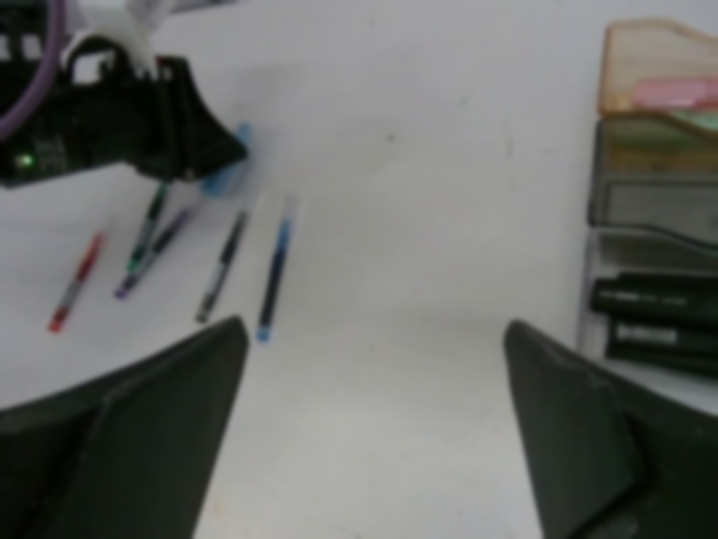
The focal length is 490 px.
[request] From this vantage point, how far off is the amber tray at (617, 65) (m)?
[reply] 0.355
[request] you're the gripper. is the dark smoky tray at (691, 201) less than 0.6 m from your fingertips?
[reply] Yes
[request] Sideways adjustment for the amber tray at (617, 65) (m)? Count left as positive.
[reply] -0.169
